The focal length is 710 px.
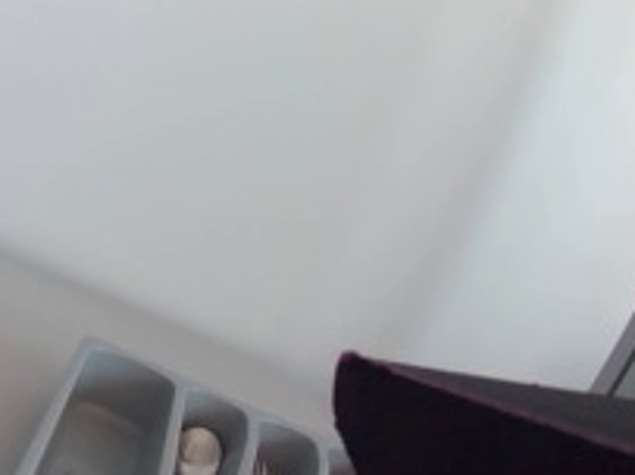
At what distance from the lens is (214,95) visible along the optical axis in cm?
77.5

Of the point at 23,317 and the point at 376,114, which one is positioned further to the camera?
the point at 376,114

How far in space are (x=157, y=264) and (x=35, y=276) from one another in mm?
143

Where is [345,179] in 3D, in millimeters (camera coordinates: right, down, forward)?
(34, -66, 830)

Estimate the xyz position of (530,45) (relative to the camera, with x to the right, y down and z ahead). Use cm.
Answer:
(27.2, -22.7, 83.4)

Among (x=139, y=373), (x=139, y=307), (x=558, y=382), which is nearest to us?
(x=139, y=373)

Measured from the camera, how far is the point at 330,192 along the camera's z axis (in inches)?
32.69

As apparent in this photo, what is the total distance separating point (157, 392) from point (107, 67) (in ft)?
1.249

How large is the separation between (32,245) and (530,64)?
2.098 ft

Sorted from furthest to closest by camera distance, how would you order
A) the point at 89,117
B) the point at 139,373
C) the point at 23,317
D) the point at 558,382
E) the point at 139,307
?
the point at 558,382 > the point at 139,307 > the point at 89,117 > the point at 23,317 > the point at 139,373

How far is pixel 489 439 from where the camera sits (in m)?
0.073

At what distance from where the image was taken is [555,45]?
0.841 meters

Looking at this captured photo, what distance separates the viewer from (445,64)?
819 mm

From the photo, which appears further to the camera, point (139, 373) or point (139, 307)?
point (139, 307)

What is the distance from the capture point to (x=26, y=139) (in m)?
0.743

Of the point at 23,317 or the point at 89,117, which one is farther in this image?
the point at 89,117

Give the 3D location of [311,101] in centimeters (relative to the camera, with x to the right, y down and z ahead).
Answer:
(-0.5, -15.3, 79.9)

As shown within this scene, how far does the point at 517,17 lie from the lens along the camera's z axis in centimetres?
82.1

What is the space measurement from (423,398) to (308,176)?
0.741m

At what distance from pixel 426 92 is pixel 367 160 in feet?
0.354

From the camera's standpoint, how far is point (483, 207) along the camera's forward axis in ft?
2.872

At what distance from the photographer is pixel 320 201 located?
2.728 ft

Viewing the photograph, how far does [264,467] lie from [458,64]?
0.510 metres
